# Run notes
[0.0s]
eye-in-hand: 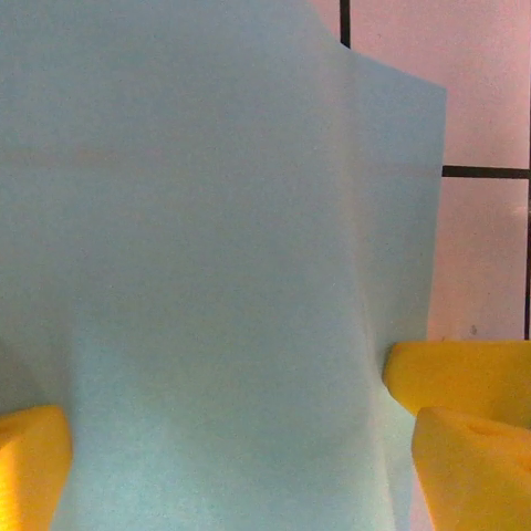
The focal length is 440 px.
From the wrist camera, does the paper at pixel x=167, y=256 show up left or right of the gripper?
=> left
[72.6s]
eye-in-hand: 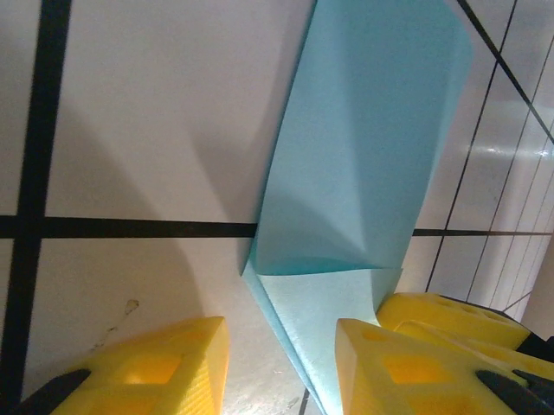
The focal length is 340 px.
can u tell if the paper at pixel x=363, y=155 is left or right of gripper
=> right
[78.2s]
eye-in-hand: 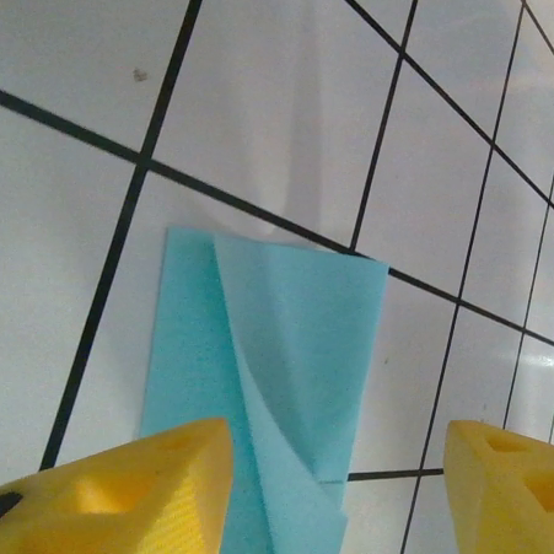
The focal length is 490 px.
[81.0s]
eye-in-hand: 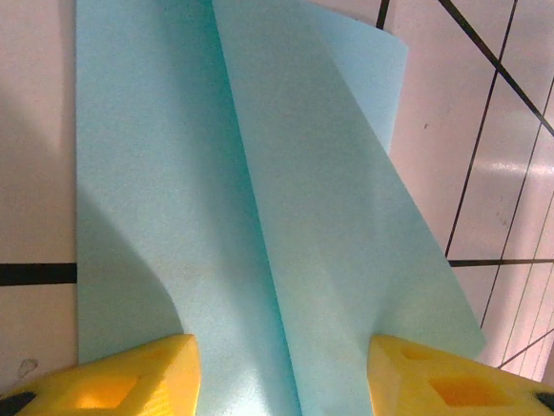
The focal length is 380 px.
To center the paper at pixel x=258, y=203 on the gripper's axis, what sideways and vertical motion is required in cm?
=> left by 1; up by 3
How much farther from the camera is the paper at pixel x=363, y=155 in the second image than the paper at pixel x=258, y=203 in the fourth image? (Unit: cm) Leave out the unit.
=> 3
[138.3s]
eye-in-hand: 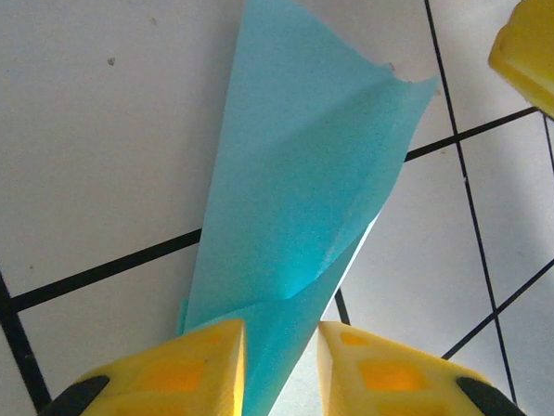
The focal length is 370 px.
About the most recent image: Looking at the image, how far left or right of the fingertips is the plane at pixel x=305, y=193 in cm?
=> right by 1
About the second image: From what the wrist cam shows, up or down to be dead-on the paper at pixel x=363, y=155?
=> up
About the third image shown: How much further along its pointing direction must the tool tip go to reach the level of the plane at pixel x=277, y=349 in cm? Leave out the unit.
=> 9
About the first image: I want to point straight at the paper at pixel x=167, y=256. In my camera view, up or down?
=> up
